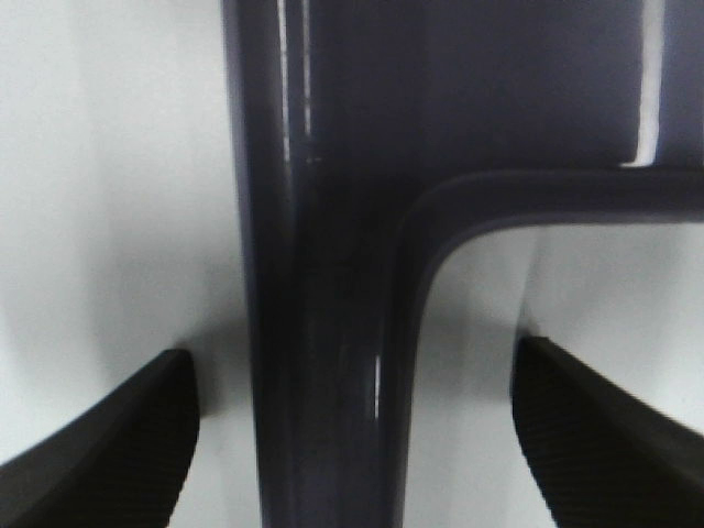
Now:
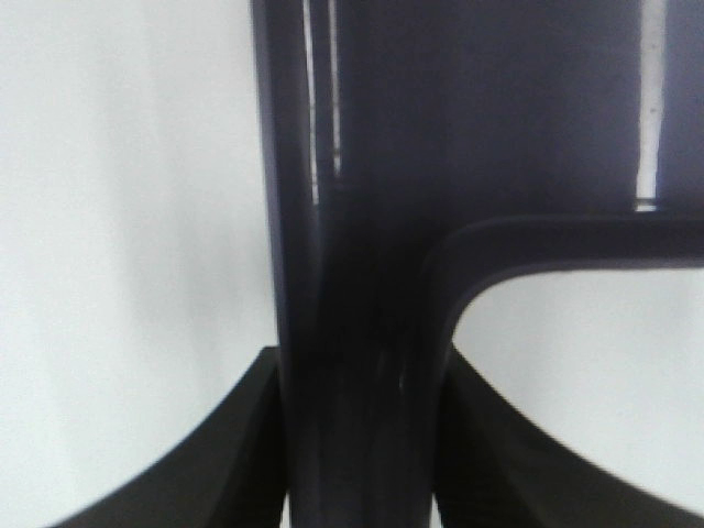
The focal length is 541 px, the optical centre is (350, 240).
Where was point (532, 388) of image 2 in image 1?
hidden
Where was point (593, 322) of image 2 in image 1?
[652, 288]
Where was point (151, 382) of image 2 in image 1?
[21, 386]
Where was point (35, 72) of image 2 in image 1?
out of view
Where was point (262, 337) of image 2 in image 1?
[173, 322]
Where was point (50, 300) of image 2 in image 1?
out of view
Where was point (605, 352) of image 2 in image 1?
[664, 327]
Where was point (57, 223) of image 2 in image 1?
out of view
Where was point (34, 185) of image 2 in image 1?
out of view
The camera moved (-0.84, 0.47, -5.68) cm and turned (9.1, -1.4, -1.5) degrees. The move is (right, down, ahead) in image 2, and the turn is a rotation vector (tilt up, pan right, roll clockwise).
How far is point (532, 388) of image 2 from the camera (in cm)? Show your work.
In image 1: hidden, so can't triangulate
Depth by eye ~ 17.5 cm
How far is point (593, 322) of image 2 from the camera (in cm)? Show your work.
In image 1: (652, 288)
Lens distortion: small
Without the rotation = (652, 288) rotated by (-9.1, 1.4, 1.5) degrees = (676, 386)
Shift in x = 676 - 593 = 83 px
Pixels from centre = 676 - 350 = 326 px
Depth = (focal length * move right - pixels from centre * move ahead) / shift = (541 * (-0.84) - 326 * (-5.68)) / 83 = (-454.44 - (-1851.68)) / 83 = 1397.24 / 83 = 16.8 cm
